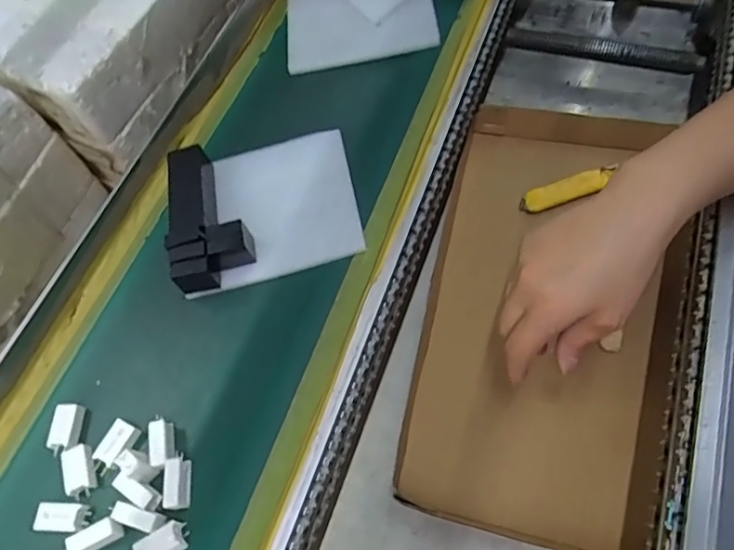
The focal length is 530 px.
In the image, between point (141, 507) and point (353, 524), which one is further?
point (353, 524)

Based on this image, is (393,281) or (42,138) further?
(42,138)

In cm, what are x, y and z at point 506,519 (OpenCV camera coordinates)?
(9.9, 17.3, 37.7)

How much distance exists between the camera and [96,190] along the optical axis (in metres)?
0.497

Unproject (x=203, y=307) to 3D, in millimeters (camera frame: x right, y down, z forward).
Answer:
(-110, 22, 360)

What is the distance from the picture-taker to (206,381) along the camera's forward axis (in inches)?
13.34

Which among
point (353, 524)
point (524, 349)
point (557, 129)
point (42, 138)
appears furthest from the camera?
point (557, 129)

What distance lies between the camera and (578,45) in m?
0.547

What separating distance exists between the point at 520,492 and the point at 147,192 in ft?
1.160

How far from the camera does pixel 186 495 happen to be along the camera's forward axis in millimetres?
300

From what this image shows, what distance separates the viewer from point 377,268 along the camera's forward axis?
0.357 metres

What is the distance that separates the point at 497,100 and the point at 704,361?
341 millimetres

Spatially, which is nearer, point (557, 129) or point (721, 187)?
point (721, 187)

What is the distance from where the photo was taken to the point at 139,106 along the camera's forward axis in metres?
0.456

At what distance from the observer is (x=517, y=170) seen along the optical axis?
54.8cm

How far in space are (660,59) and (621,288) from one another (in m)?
0.326

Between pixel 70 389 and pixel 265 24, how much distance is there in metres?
0.344

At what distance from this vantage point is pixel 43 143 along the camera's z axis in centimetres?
42.4

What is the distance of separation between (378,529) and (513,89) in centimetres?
45.1

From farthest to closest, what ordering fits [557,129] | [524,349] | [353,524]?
[557,129], [353,524], [524,349]

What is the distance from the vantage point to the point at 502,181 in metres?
0.558

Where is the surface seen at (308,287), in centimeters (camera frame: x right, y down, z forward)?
(-3.9, 0.8, 35.5)

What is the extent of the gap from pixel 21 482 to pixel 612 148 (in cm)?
53.8
